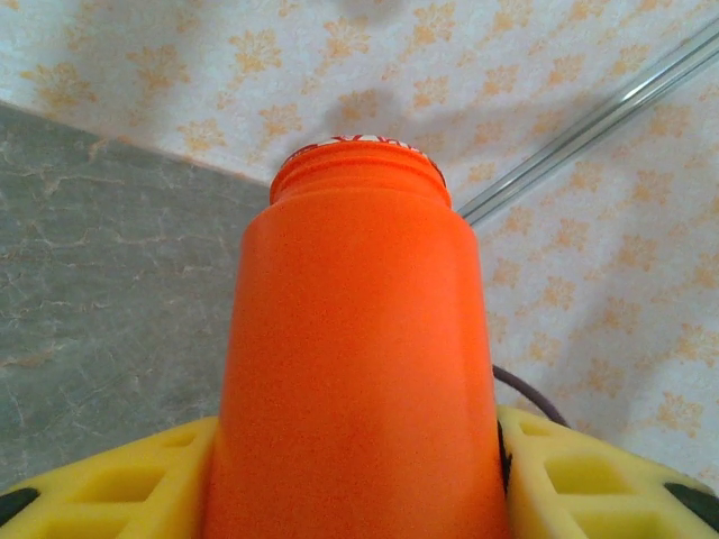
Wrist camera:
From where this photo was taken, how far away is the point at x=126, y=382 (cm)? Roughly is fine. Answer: 36
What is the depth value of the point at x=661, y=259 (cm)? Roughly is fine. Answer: 60
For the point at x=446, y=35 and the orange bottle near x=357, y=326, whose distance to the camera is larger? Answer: point at x=446, y=35
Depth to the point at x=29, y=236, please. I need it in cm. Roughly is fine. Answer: 36
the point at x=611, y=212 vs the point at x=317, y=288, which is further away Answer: point at x=611, y=212
